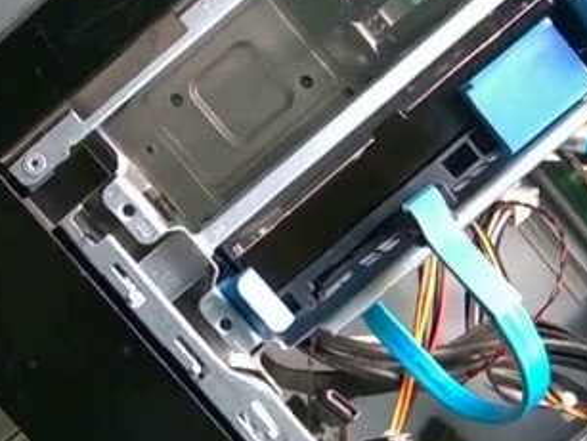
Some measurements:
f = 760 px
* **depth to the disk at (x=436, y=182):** 19.2 cm
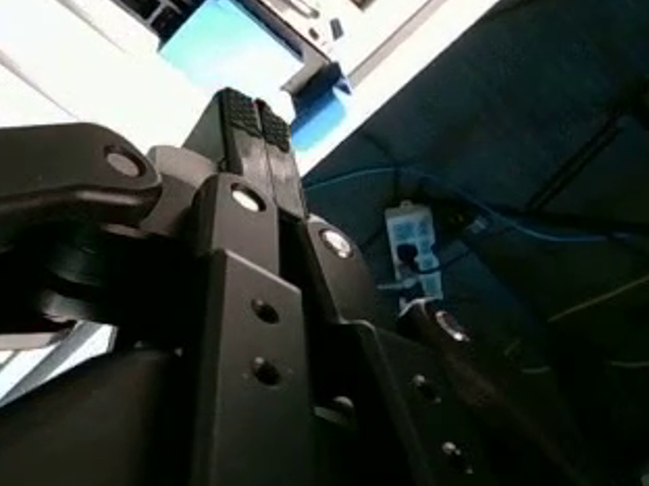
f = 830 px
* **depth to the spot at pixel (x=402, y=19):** 34.6 cm
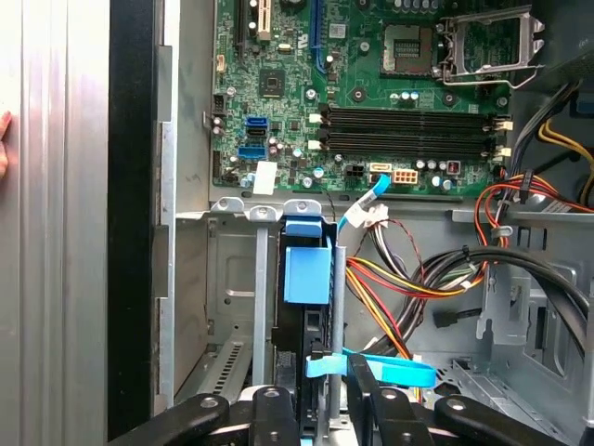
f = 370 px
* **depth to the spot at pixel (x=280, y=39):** 29.9 cm
